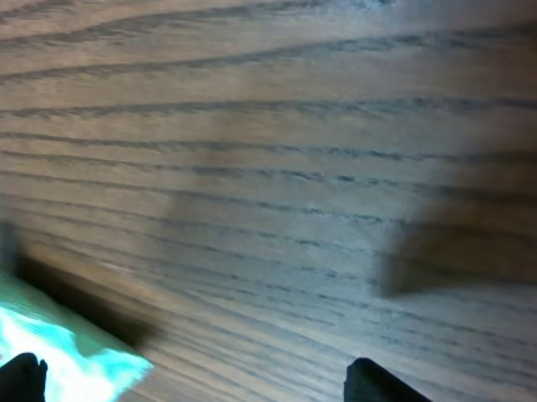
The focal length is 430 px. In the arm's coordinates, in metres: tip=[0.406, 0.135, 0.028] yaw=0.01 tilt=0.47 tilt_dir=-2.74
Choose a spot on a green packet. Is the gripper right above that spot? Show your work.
Green packet: at (15, 323)
Spot straight below the gripper: (258, 283)
Offset right in the image ~ -0.081 m
Offset up in the image ~ -0.033 m
Image right, in the arm's axes = (cos(yaw), sin(yaw)) = (cos(0.01), sin(0.01)) = (1.000, 0.010)
Image up, in the arm's axes = (-sin(yaw), cos(yaw)) = (-0.010, 1.000)
Move = offset right * image right + offset up * image up = -0.081 * (1.000, 0.010) + (-0.033) * (-0.010, 1.000) = (-0.081, -0.034) m
Goal = tip + move = (0.406, 0.135) + (-0.081, -0.034) = (0.325, 0.101) m
Distance to move = sqrt((-0.081)**2 + (-0.034)**2) = 0.088 m
Lined up (within 0.02 m)? 0.088 >= 0.02, so no
